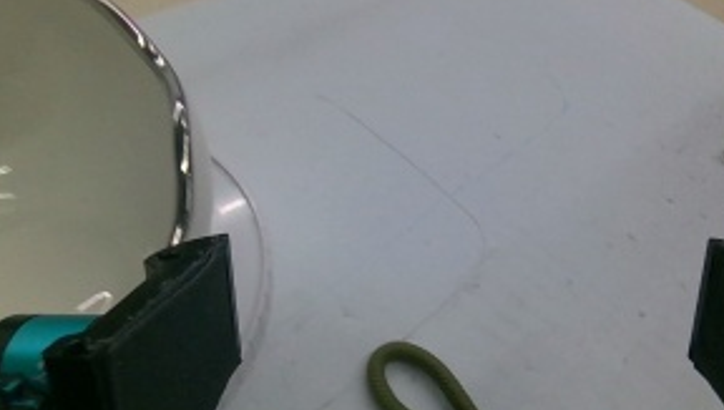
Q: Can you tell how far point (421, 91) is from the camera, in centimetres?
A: Roughly 32 centimetres from the viewpoint.
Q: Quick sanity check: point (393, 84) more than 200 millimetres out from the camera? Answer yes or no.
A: yes
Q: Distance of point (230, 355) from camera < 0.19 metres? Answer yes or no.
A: yes
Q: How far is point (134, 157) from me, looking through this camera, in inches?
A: 7 inches.
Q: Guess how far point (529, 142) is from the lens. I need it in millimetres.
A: I'd say 300 millimetres.
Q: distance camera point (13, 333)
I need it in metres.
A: 0.07 metres.
